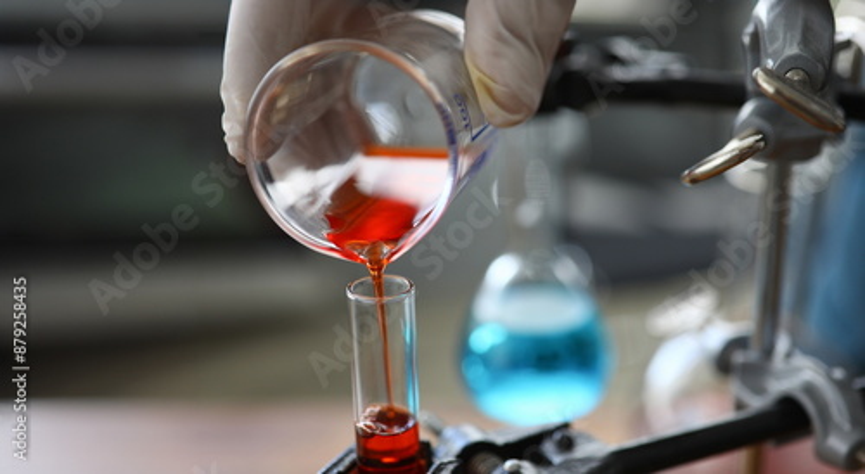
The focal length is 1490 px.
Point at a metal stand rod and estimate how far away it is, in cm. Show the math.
Location: (772, 256)
Opposite edges: (763, 358), (779, 163)
Size in pixels = √((779 - 763)² + (358 - 163)²) = 196 px
Real size ≈ 7.0 cm
Distance from the camera = focal length × real size / size in pixels = 1490 × 7.0 / 196 = 53.2 cm
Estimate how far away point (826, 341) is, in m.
0.564
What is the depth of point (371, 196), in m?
0.475
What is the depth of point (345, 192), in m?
0.476
